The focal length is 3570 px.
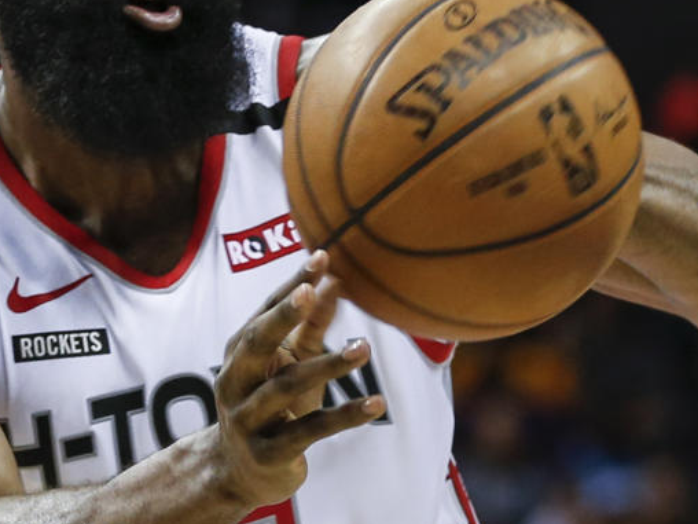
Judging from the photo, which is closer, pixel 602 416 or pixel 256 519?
pixel 256 519

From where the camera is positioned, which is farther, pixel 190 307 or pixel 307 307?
pixel 190 307

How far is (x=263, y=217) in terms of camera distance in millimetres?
6284

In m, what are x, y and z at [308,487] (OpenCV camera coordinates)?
(-0.07, 0.38, 5.98)

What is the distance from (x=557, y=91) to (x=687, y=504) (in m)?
12.9

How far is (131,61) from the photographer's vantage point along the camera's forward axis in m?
6.13

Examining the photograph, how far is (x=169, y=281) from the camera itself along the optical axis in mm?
6087

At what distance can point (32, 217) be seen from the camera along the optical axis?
6.17 m

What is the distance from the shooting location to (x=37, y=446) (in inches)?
230

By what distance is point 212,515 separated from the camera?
4633mm

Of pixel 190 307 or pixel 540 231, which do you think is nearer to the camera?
pixel 540 231

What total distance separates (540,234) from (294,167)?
1.42 ft

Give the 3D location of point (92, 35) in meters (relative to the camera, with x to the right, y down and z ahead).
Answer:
(-0.44, -0.39, 6.09)

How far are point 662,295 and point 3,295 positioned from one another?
1.18m

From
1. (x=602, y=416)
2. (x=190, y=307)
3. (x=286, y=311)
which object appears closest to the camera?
(x=286, y=311)

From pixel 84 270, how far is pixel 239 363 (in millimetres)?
1717

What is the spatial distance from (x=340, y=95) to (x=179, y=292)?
3.77ft

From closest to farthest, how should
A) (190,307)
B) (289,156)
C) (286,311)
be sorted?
1. (286,311)
2. (289,156)
3. (190,307)

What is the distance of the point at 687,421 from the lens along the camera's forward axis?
61.9ft

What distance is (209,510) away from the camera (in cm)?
463

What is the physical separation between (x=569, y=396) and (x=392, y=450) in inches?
528

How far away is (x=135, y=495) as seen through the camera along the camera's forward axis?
4745mm

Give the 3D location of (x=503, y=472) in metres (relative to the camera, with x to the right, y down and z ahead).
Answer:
(0.78, 1.06, 17.97)
